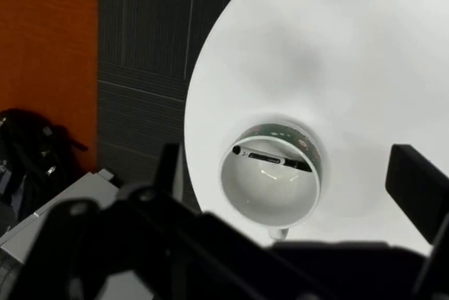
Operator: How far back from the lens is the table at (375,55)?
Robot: approx. 44 centimetres
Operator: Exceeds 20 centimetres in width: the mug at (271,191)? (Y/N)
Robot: N
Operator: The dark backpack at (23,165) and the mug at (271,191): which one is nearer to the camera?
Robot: the mug
